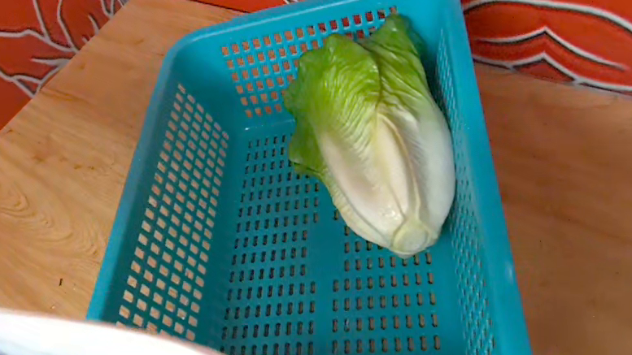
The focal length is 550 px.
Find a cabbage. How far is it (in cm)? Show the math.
Position in the image: (373, 136)
Edge pixels: (329, 36), (410, 255)
Apparent span = √((410 − 329)² + (255 − 36)²) = 233 px
Actual span ≈ 17.6 cm
Depth = focal length × actual span / apparent span = 550 × 17.6 / 233 = 41.5 cm
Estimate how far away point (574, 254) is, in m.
0.386
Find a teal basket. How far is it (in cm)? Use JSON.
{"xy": [237, 266], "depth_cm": 46.8}
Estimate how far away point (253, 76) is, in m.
0.524
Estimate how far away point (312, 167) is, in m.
0.465
